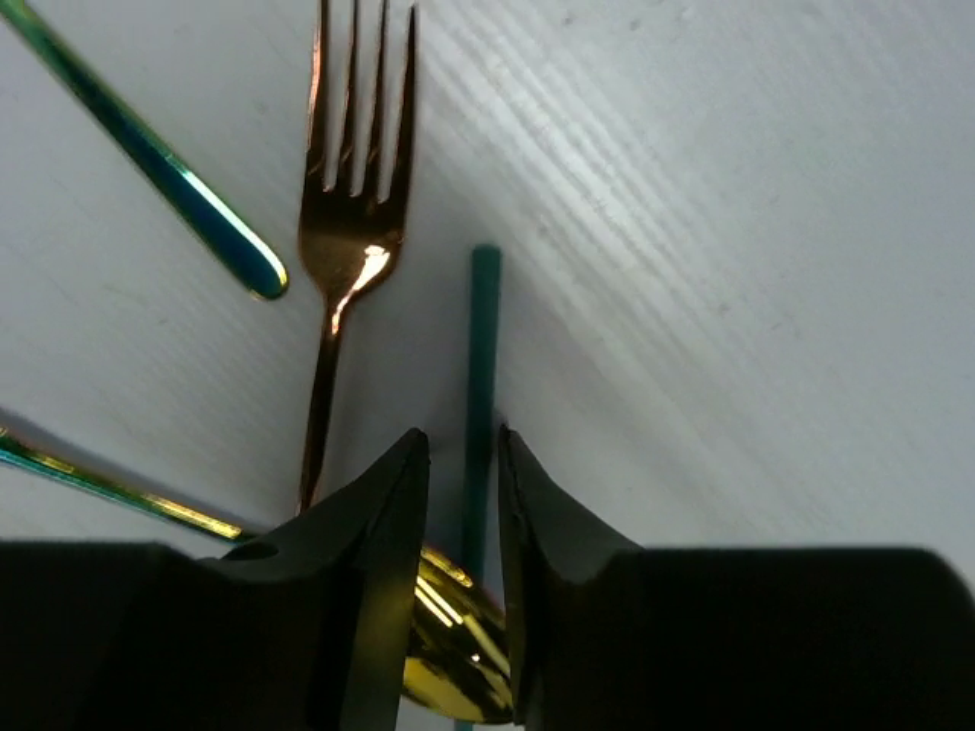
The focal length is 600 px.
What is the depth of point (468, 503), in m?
0.155
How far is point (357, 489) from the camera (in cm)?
10.1
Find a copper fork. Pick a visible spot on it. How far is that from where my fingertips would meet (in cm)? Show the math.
Where the fingertips would meet: pixel (462, 441), depth ≈ 14.9 cm
Copper fork: pixel (351, 229), depth ≈ 13.3 cm
Ahead = object depth - fingertip depth = 13.3 - 14.9 = -1.6 cm
Right of the fingertips ≈ -2.4 cm
Down from the fingertips ≈ -4.9 cm
Straight-line distance = √(ahead² + right² + down²) = √((-1.6)² + (-2.4)² + (-4.9)²) = 5.7 cm
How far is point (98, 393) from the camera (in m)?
0.144
